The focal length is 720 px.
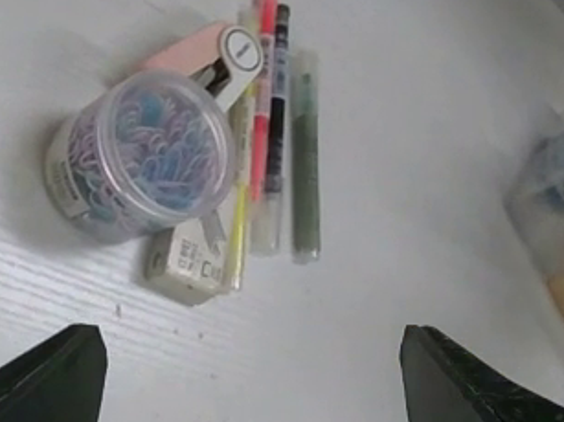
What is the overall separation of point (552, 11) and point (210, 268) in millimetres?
493

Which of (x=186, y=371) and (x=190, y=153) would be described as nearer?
(x=190, y=153)

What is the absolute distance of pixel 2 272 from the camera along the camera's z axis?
26.9 cm

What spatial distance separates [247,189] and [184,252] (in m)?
0.059

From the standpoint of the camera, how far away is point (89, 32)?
319 millimetres

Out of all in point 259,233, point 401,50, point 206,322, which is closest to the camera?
point 206,322

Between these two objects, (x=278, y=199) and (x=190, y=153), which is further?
(x=278, y=199)

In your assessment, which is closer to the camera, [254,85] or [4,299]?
[4,299]

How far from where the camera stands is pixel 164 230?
31.6 cm

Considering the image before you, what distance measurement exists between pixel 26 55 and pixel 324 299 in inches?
7.52

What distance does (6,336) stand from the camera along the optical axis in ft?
0.870

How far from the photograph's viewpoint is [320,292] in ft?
1.263

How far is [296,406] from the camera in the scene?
1.169ft

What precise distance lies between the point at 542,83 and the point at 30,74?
465mm

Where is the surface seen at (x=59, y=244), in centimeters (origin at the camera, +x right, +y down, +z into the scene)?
(-8.9, 1.4, 28.8)

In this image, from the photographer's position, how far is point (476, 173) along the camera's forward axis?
20.48 inches

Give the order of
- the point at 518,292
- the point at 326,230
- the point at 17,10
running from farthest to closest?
the point at 518,292, the point at 326,230, the point at 17,10

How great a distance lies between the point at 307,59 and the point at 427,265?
0.489 feet

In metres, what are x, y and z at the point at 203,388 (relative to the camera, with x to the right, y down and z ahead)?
(-0.036, 0.080, 0.320)

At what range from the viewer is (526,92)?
1.972 ft

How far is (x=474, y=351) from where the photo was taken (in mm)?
473

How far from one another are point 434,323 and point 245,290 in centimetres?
15.4

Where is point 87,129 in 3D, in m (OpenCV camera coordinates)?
(-0.071, -0.030, 0.265)
